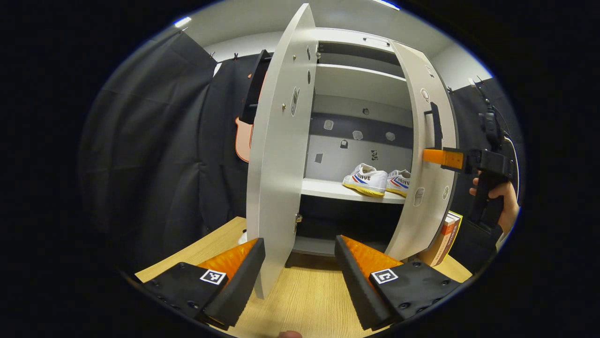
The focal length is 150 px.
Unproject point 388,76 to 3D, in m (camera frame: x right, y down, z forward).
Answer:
(0.326, -0.395, 0.370)

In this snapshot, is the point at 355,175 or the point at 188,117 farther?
the point at 188,117

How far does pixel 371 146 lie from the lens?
0.61 metres

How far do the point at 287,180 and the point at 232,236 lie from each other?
1.866 ft

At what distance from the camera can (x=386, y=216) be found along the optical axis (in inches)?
26.76

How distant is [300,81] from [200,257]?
695mm

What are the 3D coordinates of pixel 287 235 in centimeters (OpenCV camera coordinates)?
(-2.8, 17.3, 32.8)

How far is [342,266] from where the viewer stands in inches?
4.02

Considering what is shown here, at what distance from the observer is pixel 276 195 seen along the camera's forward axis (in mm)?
209

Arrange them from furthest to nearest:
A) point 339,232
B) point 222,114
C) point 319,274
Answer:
1. point 222,114
2. point 339,232
3. point 319,274

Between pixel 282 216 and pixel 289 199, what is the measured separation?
5.0 cm

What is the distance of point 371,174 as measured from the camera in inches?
15.83

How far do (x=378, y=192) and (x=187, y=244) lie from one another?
1132 millimetres

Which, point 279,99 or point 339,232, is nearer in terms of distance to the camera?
point 279,99

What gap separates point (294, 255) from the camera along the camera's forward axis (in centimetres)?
55.6

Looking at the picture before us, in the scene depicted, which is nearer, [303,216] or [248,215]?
[248,215]

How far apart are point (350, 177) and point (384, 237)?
37.4 cm

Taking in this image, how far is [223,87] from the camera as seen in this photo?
835 mm

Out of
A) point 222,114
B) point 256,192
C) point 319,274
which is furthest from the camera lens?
point 222,114

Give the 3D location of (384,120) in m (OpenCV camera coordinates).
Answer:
(0.398, -0.267, 0.585)

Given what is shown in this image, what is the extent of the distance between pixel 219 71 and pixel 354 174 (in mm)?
1289

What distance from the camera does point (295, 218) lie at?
404mm

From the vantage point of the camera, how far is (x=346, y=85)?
51.0cm
